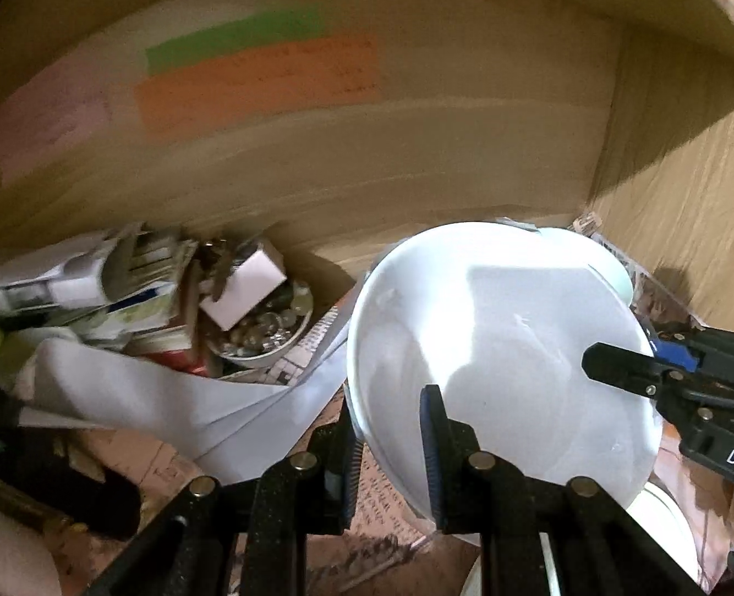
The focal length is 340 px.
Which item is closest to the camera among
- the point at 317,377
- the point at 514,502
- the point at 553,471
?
the point at 514,502

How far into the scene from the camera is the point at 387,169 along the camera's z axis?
0.987 ft

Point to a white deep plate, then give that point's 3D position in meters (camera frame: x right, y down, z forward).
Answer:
[504, 356], at (0.065, 0.028, 0.150)

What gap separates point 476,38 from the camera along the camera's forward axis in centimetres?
22.9

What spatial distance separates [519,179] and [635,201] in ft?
0.544

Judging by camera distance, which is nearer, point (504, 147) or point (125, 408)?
point (125, 408)

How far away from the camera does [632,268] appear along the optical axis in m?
0.340

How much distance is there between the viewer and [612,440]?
0.109 metres

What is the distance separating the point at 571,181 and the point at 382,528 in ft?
1.437

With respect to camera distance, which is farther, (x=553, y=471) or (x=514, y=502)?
(x=553, y=471)

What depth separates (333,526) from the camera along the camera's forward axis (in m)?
0.065

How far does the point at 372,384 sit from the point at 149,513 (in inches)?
9.33

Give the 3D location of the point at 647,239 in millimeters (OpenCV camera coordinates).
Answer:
(349, -79, 314)

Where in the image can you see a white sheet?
[175,393]

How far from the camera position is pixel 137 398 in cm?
19.1

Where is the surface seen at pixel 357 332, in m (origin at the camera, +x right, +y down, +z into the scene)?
(-0.003, 0.012, 0.113)

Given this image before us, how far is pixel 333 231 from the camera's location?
12.91 inches

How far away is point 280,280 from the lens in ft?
0.859

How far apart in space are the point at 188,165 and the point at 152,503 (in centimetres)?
27.8
